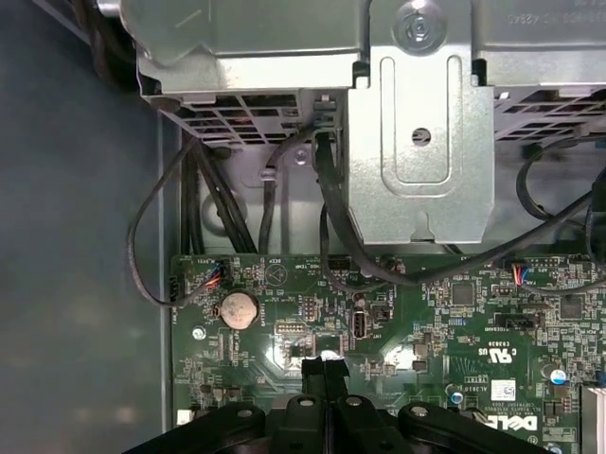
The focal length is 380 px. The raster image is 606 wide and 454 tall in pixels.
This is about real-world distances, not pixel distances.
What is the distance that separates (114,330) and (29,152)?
3.19 inches

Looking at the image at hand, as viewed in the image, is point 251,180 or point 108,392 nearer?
point 108,392

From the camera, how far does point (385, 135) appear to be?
4.98 inches

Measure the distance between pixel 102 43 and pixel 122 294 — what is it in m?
0.102

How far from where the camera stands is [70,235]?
0.440 ft

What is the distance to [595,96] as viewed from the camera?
0.141 m

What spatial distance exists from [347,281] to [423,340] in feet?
0.176

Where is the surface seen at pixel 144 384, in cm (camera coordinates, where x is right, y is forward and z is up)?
(-8.0, 18.7, -7.7)

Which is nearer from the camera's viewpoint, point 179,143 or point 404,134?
point 404,134

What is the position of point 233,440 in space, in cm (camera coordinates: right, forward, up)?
(-1.8, 9.8, -5.5)

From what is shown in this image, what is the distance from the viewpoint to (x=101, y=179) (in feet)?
0.502

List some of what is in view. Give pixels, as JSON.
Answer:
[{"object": "black cables", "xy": [340, 218]}]

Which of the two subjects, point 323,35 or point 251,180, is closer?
point 323,35

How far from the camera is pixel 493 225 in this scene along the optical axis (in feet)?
0.719

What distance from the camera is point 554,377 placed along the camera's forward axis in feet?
0.656

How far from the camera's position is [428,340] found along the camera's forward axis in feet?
0.681

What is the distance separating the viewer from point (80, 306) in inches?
5.46

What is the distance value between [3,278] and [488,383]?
0.741 feet
